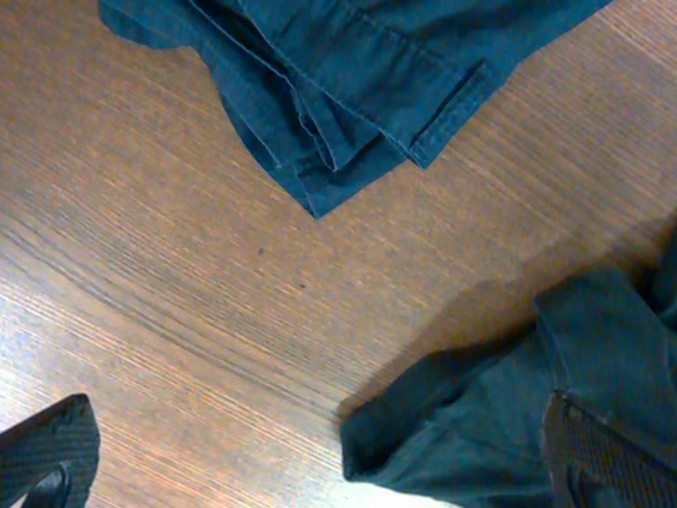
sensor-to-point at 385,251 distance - 255 mm.
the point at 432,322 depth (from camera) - 263 mm.
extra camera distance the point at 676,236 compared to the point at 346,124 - 42 mm.
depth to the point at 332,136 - 219 mm.
